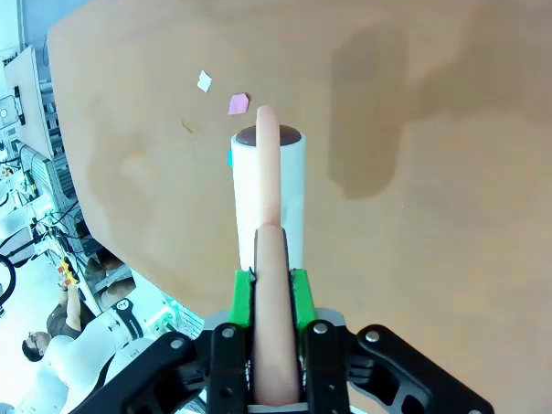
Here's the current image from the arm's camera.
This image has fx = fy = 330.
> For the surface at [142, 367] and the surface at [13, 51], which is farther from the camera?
the surface at [13, 51]
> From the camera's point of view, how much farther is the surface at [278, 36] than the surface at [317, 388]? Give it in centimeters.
approx. 19.1 cm
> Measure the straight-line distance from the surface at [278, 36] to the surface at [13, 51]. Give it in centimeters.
approx. 514.9 cm
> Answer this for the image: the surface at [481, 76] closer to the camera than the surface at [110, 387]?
no
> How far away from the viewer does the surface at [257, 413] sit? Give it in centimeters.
approx. 7.6 cm
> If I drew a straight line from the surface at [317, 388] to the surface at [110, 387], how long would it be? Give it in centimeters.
approx. 6.3 cm
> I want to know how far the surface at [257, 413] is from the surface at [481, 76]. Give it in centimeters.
approx. 23.5 cm
